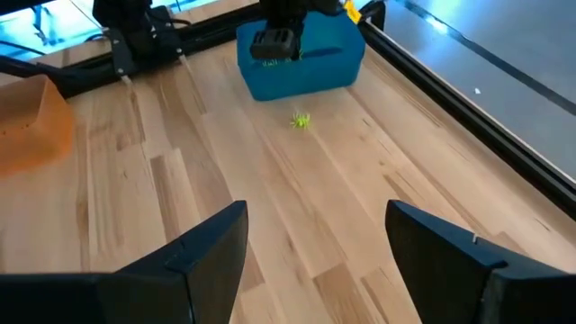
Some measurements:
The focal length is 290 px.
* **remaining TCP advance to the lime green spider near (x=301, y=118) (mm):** 328
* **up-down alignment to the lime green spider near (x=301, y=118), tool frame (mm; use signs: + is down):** 35
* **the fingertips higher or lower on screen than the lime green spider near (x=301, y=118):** lower
